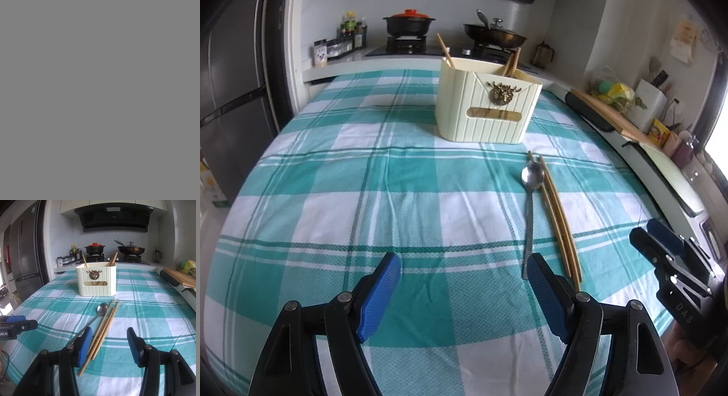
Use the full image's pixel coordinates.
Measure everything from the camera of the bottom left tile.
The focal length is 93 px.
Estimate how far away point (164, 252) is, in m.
0.863
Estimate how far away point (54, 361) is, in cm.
6.1
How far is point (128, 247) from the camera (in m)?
0.782
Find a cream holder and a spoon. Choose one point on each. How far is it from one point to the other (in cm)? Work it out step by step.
Cream holder: at (96, 281), depth ≈ 35.2 cm
Spoon: at (102, 309), depth ≈ 29.0 cm
Gap in the image plane ≈ 10.7 cm
Depth gap = 35.2 - 29.0 = 6.2 cm
Straight-line distance = sqrt(gap in the image plane^2 + depth gap^2) = sqrt(10.7^2 + 6.2^2) = 12.4 cm
